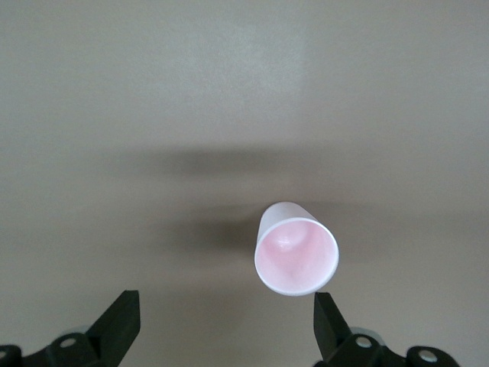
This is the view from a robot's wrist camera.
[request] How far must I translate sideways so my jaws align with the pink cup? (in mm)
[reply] 66 right
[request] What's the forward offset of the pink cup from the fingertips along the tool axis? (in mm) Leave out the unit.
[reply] 169
